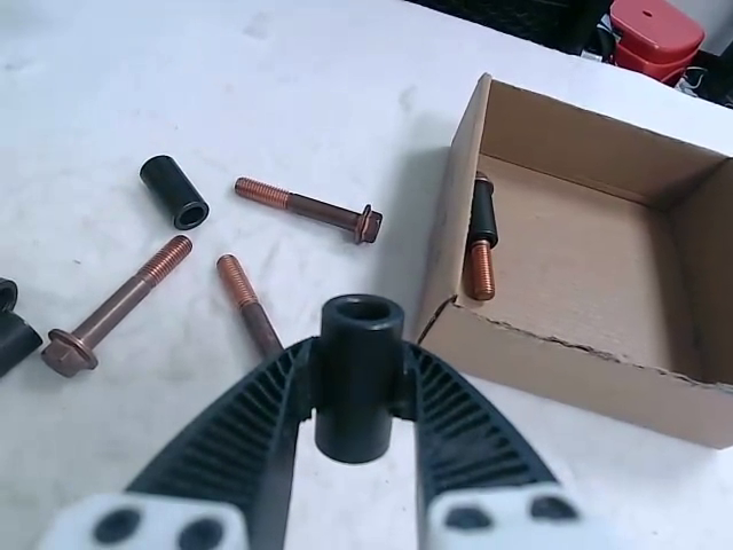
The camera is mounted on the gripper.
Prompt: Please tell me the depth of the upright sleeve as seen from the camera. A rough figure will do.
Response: 121 millimeters

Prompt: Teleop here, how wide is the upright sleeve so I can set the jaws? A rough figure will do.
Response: 19 millimeters

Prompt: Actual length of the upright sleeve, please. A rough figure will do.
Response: 42 millimeters

